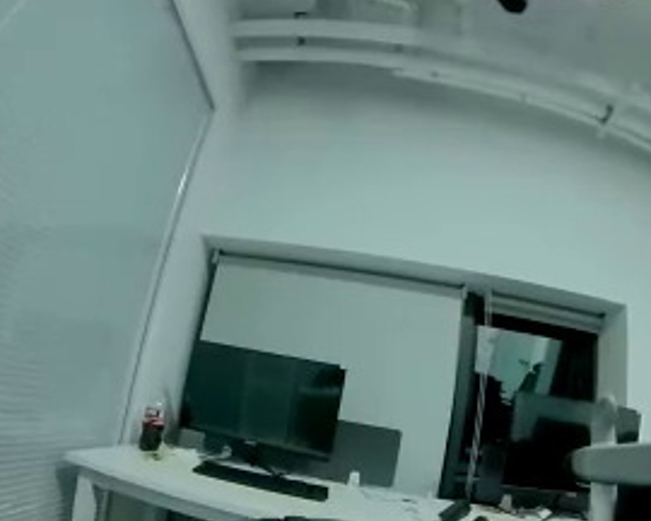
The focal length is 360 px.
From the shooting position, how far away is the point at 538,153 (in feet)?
6.467

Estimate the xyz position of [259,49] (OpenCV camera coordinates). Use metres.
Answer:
(-0.323, -1.141, 1.877)

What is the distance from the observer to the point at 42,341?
30.23 inches

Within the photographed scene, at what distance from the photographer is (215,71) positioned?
167.8 centimetres

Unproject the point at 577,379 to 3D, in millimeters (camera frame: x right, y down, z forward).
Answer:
(1372, 567, 1702)

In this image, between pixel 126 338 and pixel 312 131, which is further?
pixel 312 131

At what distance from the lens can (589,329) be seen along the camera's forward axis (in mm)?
1745

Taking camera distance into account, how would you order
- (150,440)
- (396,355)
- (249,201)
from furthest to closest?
(249,201) > (396,355) > (150,440)

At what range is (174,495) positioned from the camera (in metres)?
0.748

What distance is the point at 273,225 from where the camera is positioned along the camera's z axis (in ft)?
5.741

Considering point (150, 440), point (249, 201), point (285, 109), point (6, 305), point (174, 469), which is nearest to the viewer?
point (6, 305)

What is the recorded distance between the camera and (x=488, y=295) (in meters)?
1.784

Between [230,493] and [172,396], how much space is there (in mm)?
802

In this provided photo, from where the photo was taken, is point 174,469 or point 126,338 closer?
point 174,469

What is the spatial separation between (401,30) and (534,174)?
0.993m

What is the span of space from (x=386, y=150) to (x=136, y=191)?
49.87 inches

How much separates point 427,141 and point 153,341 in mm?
1691

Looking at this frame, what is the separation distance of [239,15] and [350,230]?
1.327m

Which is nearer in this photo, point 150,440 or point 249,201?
point 150,440

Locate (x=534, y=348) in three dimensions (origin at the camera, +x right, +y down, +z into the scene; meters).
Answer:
(1.106, 0.415, 1.763)

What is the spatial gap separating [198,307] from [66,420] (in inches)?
37.25

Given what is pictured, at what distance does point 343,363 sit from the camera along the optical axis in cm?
161.6

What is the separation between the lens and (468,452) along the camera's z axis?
1501 millimetres
